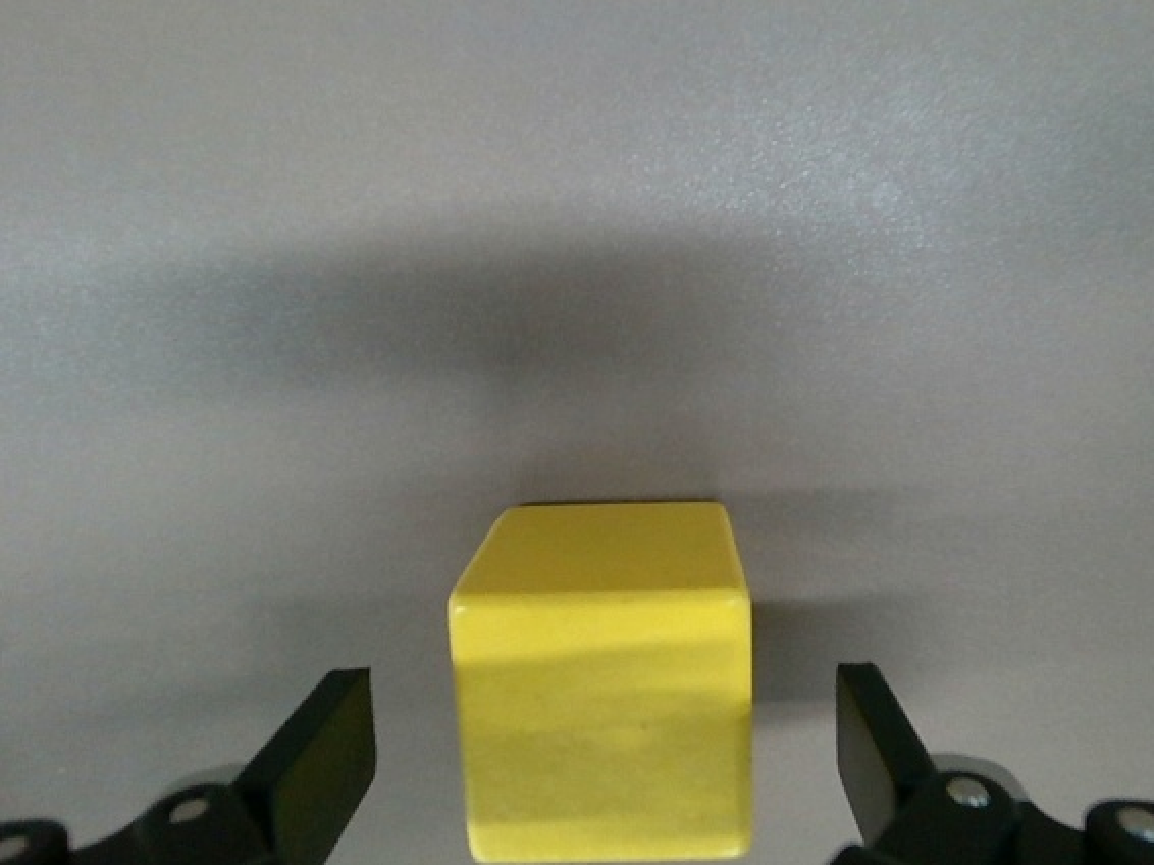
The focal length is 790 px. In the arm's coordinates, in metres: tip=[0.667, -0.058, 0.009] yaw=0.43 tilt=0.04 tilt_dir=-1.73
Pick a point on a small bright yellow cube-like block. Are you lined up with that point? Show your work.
Small bright yellow cube-like block: pixel (600, 619)
Going straight down, the gripper lands at: (605, 680)
Gap right in the image ~ 0.002 m
Gap up in the image ~ 0.029 m
Image right, in the arm's axes = (cos(yaw), sin(yaw)) = (cos(0.43), sin(0.43)) = (0.909, 0.417)
Image up, in the arm's axes = (-sin(yaw), cos(yaw)) = (-0.417, 0.909)
Move = gap right * image right + gap up * image up = 0.002 * (0.909, 0.417) + 0.029 * (-0.417, 0.909) = (-0.010, 0.027) m
New position = tip + move = (0.667, -0.058) + (-0.010, 0.027) = (0.657, -0.031) m
Length of the move = sqrt((-0.010)**2 + 0.027**2) = 0.029 m
Lined up (within 0.02 m)? 0.029 >= 0.02, so no
